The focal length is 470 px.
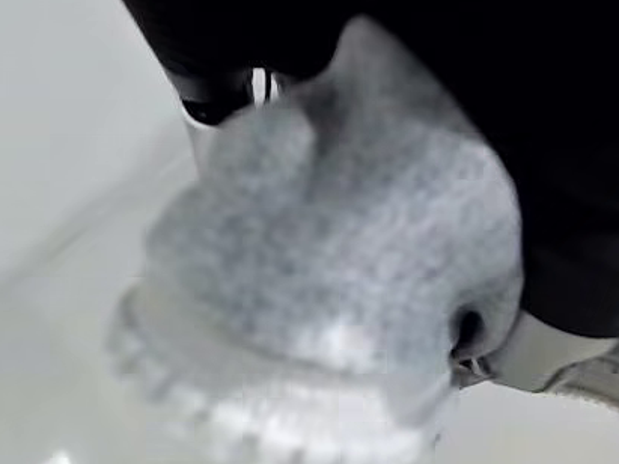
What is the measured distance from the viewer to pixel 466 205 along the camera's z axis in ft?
0.20

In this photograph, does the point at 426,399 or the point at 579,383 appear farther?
the point at 579,383

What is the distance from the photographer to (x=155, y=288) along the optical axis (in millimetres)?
69

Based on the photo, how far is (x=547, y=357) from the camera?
0.08 meters

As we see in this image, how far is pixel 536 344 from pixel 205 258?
58mm

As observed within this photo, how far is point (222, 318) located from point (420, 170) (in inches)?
1.26

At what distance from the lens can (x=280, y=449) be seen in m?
0.06

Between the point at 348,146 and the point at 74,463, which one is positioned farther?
the point at 74,463

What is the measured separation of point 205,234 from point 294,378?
2.3 cm

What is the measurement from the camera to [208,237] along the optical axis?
0.213 ft

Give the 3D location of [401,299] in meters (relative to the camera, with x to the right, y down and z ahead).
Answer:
(0.012, 0.009, 0.062)

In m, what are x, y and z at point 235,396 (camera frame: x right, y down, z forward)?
(-0.010, 0.022, 0.061)

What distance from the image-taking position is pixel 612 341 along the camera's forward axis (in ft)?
0.23

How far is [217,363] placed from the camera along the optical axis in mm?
62

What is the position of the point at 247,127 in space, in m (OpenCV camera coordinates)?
(-0.009, -0.015, 0.070)

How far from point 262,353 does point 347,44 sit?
44 millimetres

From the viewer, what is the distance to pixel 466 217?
0.06m

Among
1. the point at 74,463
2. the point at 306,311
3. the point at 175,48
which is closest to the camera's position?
the point at 306,311

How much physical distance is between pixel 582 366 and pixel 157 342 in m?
0.08

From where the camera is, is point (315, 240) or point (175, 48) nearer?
point (315, 240)

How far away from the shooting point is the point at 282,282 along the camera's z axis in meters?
0.06

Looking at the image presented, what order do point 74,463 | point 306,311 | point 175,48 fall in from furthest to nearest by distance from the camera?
point 74,463 → point 175,48 → point 306,311
